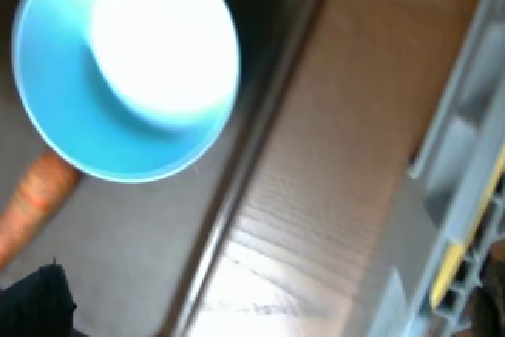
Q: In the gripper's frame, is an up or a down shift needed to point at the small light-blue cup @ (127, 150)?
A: Shift down.
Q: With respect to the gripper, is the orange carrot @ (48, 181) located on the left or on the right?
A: Looks like left.
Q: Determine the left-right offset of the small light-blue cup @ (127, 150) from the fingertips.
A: Maybe 79 mm left.
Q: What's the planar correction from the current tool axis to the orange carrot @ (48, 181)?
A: The gripper should go 125 mm left and 78 mm down.
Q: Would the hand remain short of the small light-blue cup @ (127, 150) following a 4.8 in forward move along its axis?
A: Yes
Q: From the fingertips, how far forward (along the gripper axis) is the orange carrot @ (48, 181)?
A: 174 mm along the approach axis.
